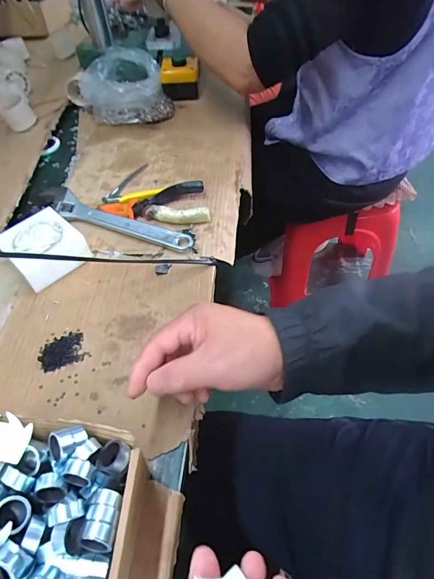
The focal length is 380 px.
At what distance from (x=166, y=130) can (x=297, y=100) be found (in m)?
0.32

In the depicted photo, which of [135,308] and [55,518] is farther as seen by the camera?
[135,308]

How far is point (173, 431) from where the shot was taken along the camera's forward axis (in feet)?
1.14

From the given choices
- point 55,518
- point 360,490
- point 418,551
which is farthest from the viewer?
point 360,490

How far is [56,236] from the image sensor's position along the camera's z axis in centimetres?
46.0

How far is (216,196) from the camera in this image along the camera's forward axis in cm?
55.8

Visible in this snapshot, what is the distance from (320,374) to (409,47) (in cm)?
59.6

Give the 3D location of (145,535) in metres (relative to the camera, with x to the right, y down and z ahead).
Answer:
(-0.057, 0.197, 0.301)

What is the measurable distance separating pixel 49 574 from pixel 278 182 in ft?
2.33

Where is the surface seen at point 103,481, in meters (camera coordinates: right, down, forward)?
(-0.082, 0.139, 0.272)

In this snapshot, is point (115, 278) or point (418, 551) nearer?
point (418, 551)

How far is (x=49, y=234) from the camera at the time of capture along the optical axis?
1.511ft

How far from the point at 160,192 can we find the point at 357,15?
0.39 m

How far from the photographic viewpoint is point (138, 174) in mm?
593

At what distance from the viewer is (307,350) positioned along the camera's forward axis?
0.964 feet

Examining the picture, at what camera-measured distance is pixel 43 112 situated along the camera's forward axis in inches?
27.11

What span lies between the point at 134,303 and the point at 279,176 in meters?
0.47

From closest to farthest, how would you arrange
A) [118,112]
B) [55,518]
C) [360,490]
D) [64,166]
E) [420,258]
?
1. [55,518]
2. [360,490]
3. [64,166]
4. [118,112]
5. [420,258]

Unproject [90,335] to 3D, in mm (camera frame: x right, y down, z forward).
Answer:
(-140, 51, 416)

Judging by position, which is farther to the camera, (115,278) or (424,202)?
(424,202)

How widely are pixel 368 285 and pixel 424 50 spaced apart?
51.7cm

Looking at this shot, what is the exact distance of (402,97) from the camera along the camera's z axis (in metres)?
0.67

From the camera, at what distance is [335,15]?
21.84 inches
